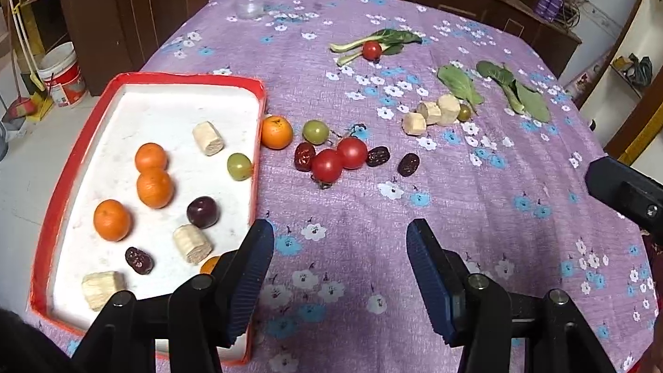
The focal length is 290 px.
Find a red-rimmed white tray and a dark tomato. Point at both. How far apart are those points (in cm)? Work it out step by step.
Red-rimmed white tray: at (140, 108), depth ~ 29.6 cm
Dark tomato: at (352, 149), depth ~ 29.0 cm
Offset in the image plane ~ 26.3 cm
Depth offset = 29.6 - 29.0 = 0.6 cm
Total distance = sqrt(offset in the image plane**2 + depth offset**2) = sqrt(26.3**2 + 0.6**2) = 26.3 cm
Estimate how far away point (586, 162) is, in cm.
38.7
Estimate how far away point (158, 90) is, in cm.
31.2
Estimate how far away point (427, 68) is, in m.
0.466
